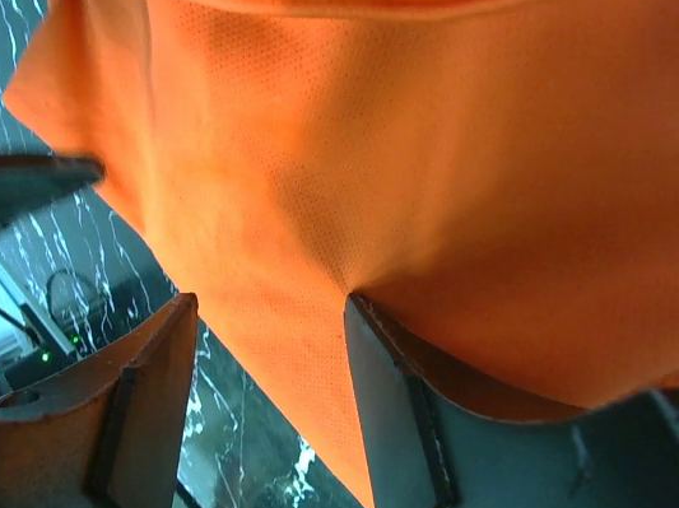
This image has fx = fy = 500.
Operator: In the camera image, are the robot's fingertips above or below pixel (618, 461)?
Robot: Above
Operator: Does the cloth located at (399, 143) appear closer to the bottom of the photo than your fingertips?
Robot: No
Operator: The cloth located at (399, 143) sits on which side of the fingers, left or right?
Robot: Right!
